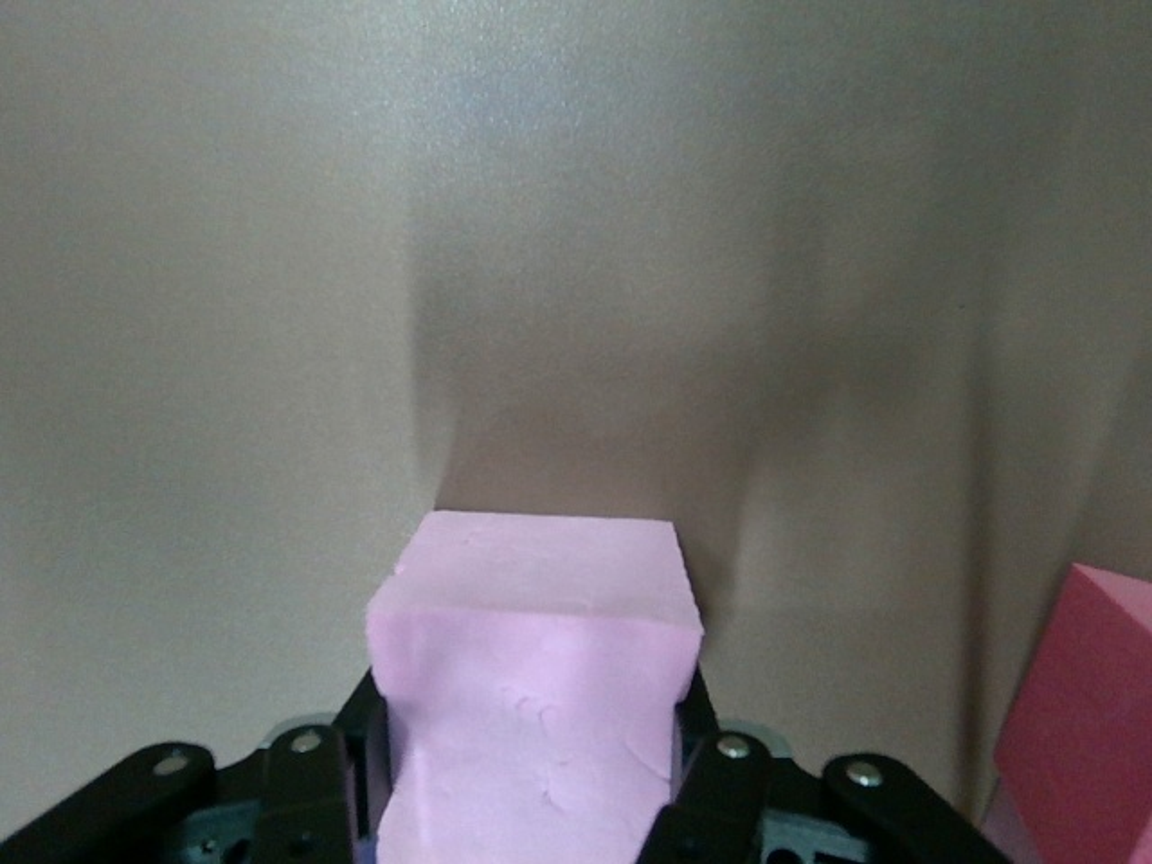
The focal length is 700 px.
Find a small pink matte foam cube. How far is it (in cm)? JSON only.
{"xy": [533, 639], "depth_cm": 12.6}
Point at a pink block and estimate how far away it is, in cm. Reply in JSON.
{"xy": [1073, 751], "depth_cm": 15.5}
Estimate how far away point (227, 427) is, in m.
0.18
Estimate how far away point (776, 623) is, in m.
0.18
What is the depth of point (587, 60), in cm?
15.6
